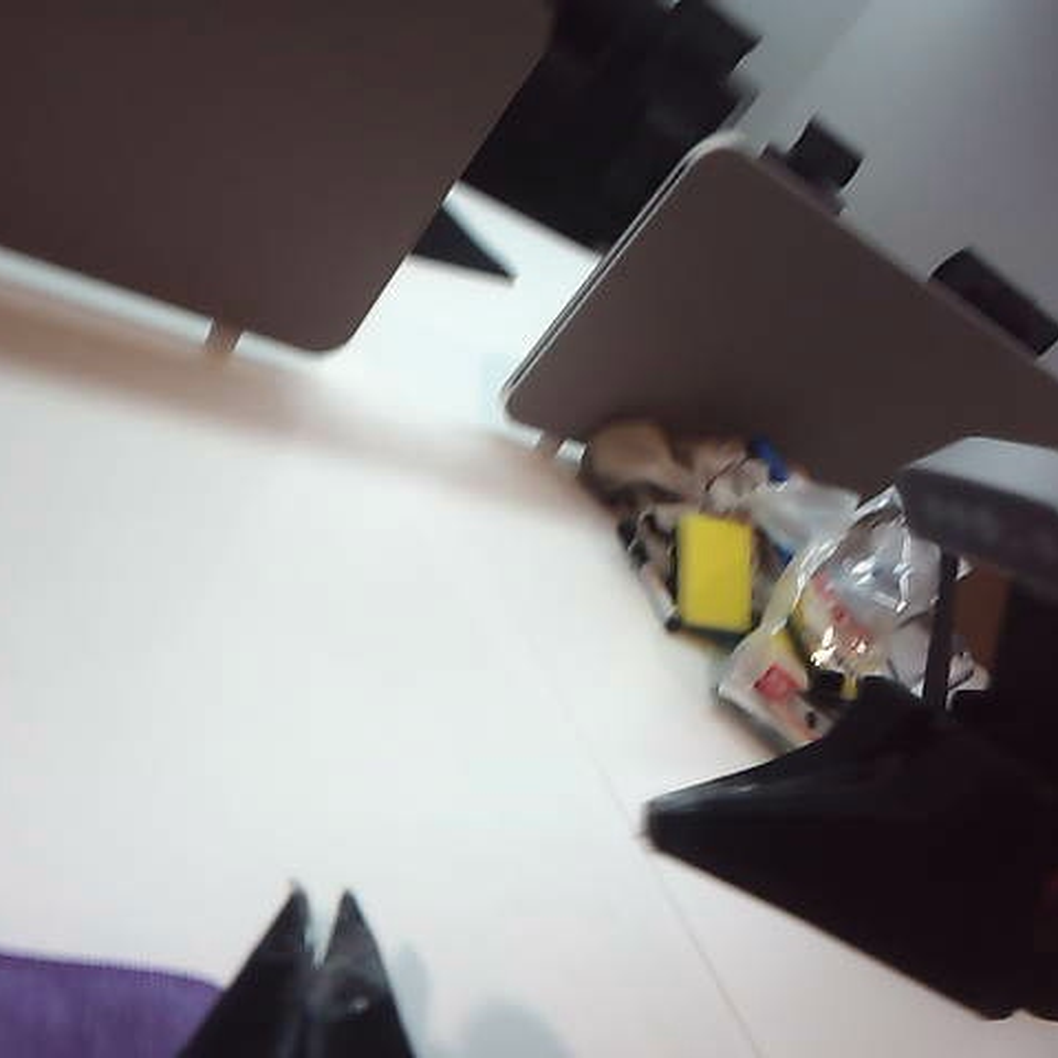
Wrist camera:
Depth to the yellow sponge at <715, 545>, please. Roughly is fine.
Approximately 955 mm.
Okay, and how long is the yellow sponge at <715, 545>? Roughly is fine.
close to 108 mm
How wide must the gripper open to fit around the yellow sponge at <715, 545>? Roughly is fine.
74 mm wide.
